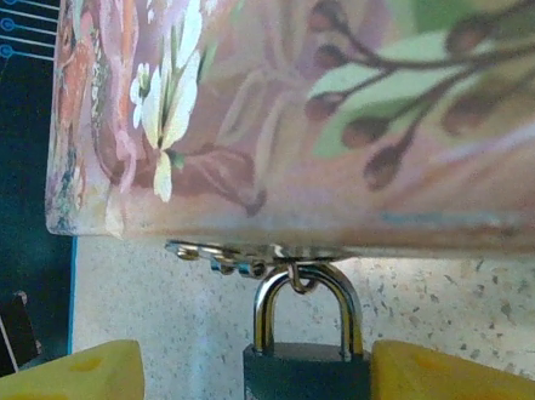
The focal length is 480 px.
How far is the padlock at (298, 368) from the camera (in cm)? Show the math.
Physical span: about 2.4 cm
Opposite edges: (243, 370), (368, 366)
Span in the image = sqrt((368 - 243)^2 + (370 - 366)^2) = 125 px
Distance = focal length * physical span / span in the image = 480 * 2.4 / 125 = 9.2 cm
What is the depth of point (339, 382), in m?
0.09
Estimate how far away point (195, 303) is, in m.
0.27
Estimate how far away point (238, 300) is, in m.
0.22
